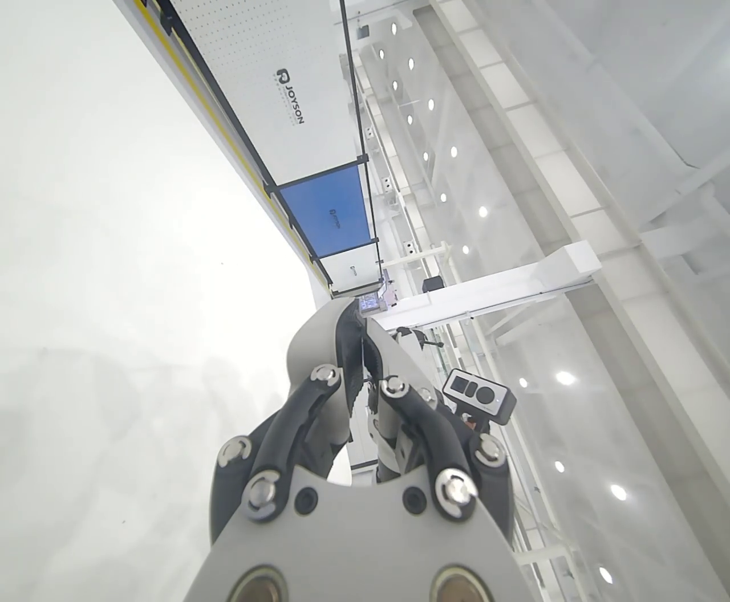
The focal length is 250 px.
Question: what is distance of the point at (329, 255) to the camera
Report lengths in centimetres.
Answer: About 279.1 centimetres

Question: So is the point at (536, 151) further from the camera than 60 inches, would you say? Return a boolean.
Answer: True

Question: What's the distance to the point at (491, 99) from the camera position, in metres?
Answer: About 3.191 metres

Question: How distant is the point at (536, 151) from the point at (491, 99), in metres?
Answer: About 0.973 metres

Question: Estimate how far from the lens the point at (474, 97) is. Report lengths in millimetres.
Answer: About 3612 millimetres

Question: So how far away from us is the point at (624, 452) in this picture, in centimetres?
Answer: About 262.0 centimetres

